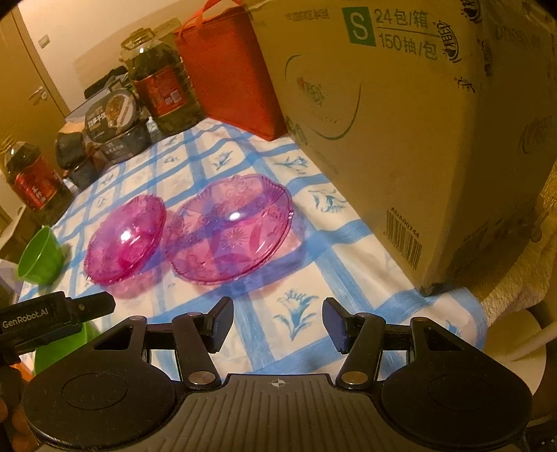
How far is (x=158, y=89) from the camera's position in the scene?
57.2 cm

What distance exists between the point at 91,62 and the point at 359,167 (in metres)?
2.020

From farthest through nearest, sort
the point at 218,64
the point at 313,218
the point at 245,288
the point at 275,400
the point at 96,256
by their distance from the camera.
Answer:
1. the point at 218,64
2. the point at 96,256
3. the point at 313,218
4. the point at 245,288
5. the point at 275,400

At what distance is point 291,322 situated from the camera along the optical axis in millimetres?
272

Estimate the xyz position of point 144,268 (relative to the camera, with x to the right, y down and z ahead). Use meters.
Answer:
(-0.211, 0.044, 0.377)

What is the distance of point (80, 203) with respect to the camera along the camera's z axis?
2.013 ft

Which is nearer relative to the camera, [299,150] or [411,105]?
[411,105]

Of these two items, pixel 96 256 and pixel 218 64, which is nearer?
pixel 96 256

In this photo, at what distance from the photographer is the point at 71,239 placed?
0.510 meters

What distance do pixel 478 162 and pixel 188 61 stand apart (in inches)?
25.99

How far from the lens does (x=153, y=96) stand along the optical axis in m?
0.586

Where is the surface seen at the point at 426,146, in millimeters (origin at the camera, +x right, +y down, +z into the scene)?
(96, -60, 139)

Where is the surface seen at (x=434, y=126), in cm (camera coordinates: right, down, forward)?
(9.2, -6.7, 12.1)

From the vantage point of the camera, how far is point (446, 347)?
2.67 inches

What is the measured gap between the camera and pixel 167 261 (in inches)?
14.64

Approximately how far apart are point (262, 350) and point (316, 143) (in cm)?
28.6

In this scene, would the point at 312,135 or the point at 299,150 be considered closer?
the point at 312,135

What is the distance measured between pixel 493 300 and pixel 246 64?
1.671ft

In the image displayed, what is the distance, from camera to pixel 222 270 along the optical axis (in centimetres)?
33.7

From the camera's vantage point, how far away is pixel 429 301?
23.4cm

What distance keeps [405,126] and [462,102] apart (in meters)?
0.059

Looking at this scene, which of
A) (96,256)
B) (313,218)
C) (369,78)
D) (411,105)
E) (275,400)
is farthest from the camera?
(96,256)

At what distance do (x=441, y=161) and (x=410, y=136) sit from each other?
0.030m
